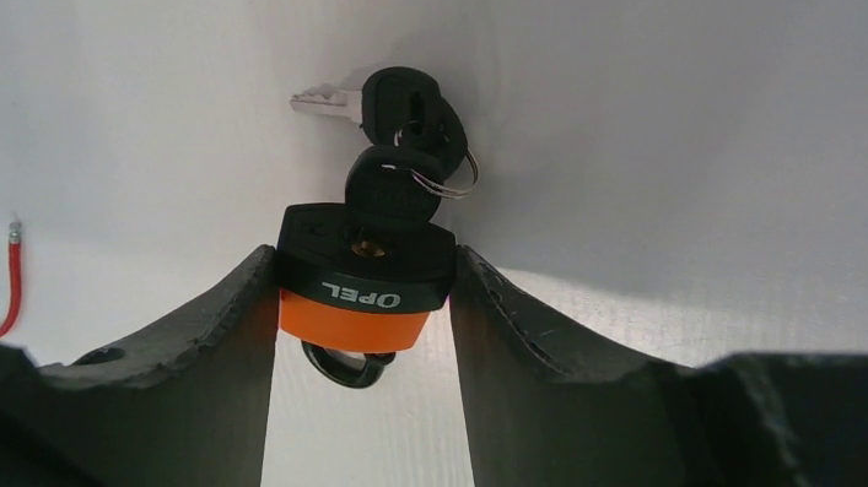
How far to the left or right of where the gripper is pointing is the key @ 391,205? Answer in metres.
right 0.006 metres
